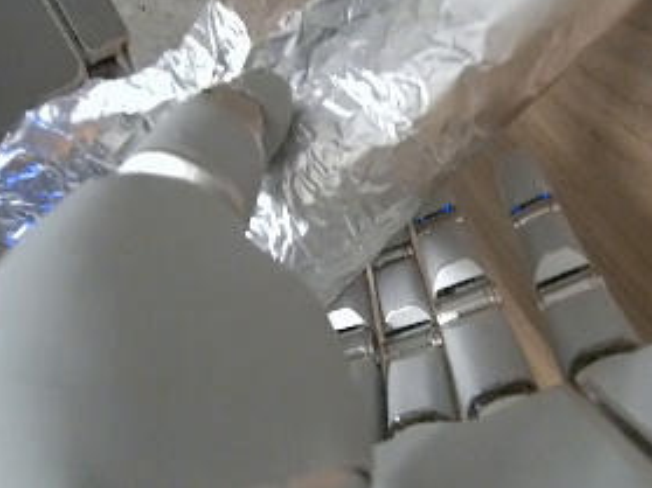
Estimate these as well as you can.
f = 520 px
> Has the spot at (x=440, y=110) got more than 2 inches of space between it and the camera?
yes
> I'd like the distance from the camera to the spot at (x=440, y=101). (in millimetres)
106 millimetres
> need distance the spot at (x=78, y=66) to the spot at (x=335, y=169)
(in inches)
4.5 inches
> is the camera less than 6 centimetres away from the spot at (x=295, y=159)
no
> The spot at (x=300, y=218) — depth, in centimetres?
11.3 centimetres
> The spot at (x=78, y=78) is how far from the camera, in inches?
7.0 inches
